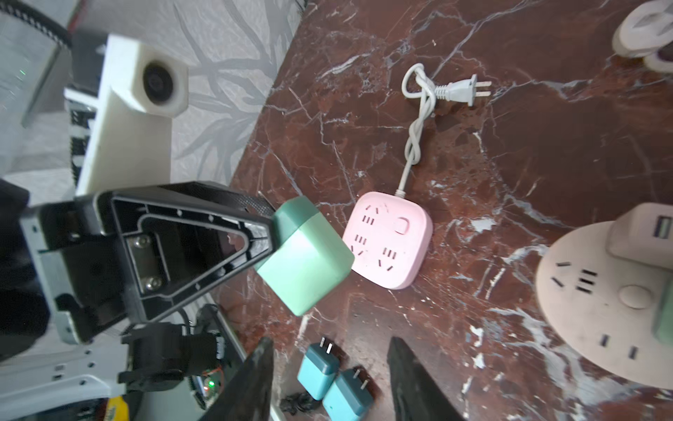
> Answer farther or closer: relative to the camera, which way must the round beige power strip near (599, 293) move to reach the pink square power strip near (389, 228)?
farther
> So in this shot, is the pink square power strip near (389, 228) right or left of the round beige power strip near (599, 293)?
left
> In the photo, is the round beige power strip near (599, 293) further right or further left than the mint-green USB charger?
right
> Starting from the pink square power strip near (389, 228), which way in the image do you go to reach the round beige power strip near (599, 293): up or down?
down
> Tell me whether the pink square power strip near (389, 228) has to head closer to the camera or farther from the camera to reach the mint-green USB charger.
closer
